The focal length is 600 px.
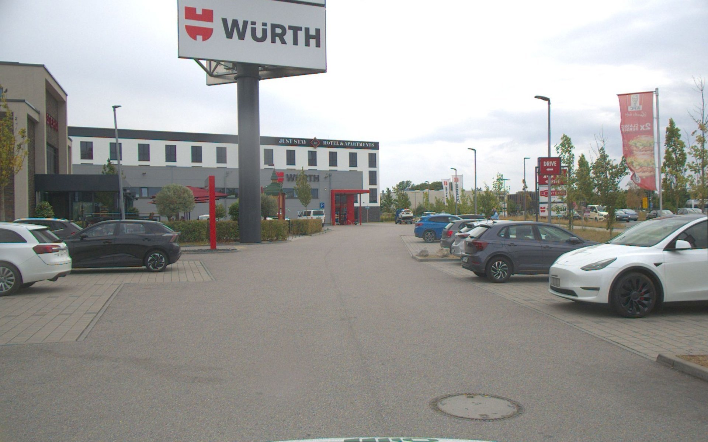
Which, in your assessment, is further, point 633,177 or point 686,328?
point 633,177

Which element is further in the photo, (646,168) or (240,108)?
(240,108)

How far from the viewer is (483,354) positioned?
22.4ft

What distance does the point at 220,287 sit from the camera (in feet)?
44.7

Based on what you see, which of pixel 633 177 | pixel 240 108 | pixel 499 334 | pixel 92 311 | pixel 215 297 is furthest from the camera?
pixel 240 108

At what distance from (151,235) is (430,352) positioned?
12758 millimetres

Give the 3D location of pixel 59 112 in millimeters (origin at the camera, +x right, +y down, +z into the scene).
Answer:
(-20210, -6741, 40056)

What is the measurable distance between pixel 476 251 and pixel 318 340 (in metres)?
8.10

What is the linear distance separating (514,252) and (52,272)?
10490 millimetres

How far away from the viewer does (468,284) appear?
45.9 feet

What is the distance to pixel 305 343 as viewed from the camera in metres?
7.44

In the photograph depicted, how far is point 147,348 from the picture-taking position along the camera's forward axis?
7.16 meters

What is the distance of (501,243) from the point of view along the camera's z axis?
14618 millimetres

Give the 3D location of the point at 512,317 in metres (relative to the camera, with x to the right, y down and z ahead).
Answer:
(2.39, 1.50, 9.32)

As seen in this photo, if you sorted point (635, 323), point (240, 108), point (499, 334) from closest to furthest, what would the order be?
point (499, 334) < point (635, 323) < point (240, 108)

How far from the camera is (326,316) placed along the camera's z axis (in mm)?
9548

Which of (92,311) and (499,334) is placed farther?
(92,311)

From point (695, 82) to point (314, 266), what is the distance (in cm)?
1433

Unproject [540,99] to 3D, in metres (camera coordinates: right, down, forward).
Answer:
(7.03, -4.38, 23.12)

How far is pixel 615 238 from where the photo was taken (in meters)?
11.1

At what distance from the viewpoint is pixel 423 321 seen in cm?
901

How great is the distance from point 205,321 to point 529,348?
485cm

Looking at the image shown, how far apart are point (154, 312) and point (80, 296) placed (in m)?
3.28
